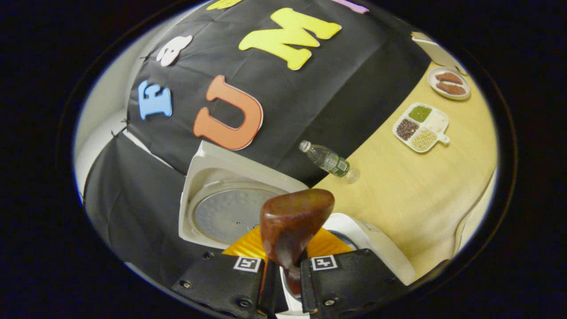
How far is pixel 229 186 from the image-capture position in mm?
172

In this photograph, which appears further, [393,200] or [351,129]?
[351,129]

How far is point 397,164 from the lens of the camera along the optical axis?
304mm

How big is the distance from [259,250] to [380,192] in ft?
1.185

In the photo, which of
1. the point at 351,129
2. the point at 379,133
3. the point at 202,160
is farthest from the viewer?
the point at 351,129

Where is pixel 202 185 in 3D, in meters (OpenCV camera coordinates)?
(-0.106, 0.035, 0.160)

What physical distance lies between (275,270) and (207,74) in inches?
24.50

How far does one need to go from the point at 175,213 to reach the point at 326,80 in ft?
3.502

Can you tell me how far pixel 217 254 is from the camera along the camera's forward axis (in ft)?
0.215

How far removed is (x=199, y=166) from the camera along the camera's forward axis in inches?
5.47

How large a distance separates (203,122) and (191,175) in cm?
42.6

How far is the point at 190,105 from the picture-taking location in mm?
424

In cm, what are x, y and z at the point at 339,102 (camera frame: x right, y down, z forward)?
(19.3, -24.3, 44.3)

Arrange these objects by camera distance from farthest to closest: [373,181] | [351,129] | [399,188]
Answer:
[351,129] → [373,181] → [399,188]

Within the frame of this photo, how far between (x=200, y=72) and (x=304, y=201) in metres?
0.614

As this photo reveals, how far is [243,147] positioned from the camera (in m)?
0.525

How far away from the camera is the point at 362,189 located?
0.378 m

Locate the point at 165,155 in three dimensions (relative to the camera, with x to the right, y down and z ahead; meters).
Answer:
(-0.562, -0.037, 0.494)

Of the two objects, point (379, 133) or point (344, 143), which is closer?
point (379, 133)

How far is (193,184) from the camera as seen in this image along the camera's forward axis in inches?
5.88

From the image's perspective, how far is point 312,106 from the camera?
1.501ft

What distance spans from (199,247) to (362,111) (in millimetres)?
1122

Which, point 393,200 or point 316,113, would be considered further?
point 316,113
